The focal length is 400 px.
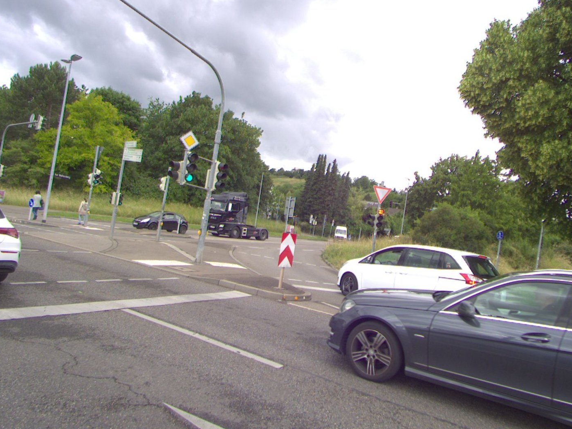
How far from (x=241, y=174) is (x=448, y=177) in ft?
106

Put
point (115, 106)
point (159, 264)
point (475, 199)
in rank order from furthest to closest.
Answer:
point (115, 106) → point (475, 199) → point (159, 264)

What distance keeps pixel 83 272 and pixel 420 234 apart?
21.8 meters

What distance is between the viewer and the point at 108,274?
8.83 metres

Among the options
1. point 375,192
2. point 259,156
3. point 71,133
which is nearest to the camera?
point 375,192

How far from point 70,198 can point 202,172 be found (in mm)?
16357

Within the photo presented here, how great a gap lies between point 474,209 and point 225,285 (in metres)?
29.1

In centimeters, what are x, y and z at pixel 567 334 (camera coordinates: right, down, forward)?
(242, 99, 329)

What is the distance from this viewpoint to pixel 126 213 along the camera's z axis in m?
43.1

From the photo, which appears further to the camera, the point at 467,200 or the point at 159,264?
the point at 467,200

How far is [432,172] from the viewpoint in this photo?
153 ft

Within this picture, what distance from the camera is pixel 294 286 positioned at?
1011 cm

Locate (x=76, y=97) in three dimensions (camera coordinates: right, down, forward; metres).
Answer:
(-25.73, -13.79, 52.04)

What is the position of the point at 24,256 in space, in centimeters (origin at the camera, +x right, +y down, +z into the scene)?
(-367, 57, 592)

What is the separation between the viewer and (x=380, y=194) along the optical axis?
17681mm

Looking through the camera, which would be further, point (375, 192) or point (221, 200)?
point (221, 200)

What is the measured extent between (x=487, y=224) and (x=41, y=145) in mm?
47918

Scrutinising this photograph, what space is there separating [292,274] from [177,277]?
546 cm

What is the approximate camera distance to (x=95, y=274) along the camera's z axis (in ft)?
28.2

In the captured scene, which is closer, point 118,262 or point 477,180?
point 118,262

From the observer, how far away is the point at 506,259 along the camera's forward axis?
26557mm

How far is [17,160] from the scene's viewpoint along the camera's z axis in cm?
4604

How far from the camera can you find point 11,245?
18.9 feet
